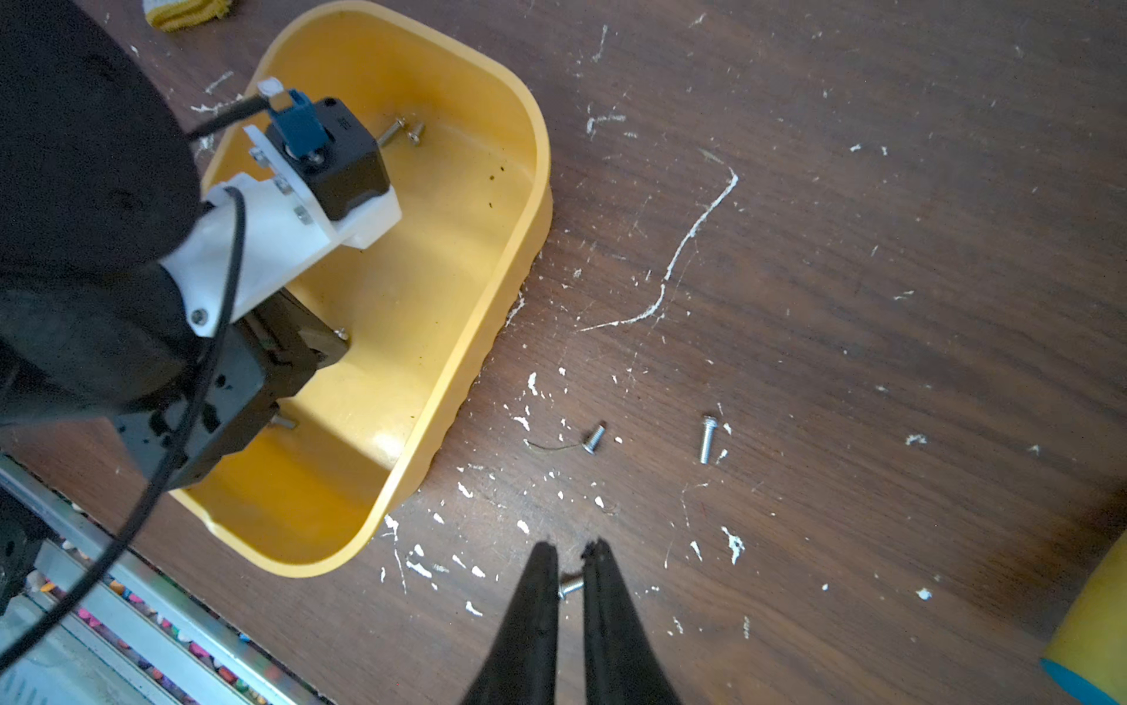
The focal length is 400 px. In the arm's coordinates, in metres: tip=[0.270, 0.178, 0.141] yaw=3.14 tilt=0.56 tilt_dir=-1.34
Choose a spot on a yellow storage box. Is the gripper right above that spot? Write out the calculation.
Yellow storage box: pixel (513, 262)
Going straight down, the gripper lands at: (599, 460)
Offset right in the picture ≈ -0.037 m
Offset up in the picture ≈ 0.093 m
Picture right, in the arm's axes = (cos(yaw), sin(yaw)) = (cos(3.14), sin(3.14)) = (-1.000, 0.002)
Picture up, in the arm's axes = (-sin(yaw), cos(yaw)) = (-0.002, -1.000)
Move = offset right × picture right + offset up × picture up = -0.037 × (-1.000, 0.002) + 0.093 × (-0.002, -1.000) = (0.037, -0.093) m
Target = tip + move = (0.270, 0.178) + (0.037, -0.093) = (0.307, 0.085) m
Length of the move = √(0.037² + (-0.093)²) = 0.100 m
Lined up (within 0.02 m)? 0.100 ≥ 0.02, so no
